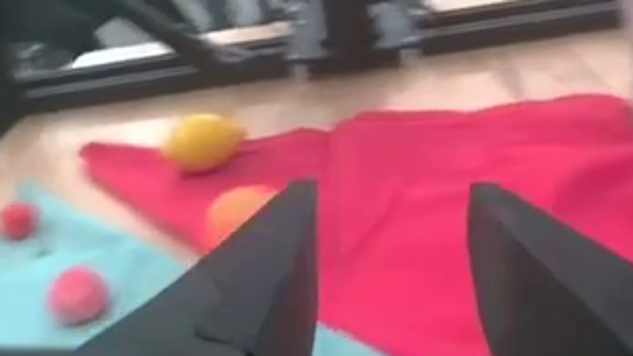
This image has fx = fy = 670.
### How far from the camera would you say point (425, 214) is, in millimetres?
approx. 408 millimetres

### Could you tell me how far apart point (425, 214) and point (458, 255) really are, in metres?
approx. 0.045 metres

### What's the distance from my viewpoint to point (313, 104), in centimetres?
approx. 58.7 centimetres

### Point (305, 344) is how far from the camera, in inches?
approx. 3.5 inches

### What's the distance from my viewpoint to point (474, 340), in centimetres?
approx. 31.9 centimetres

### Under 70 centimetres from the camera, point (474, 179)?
yep

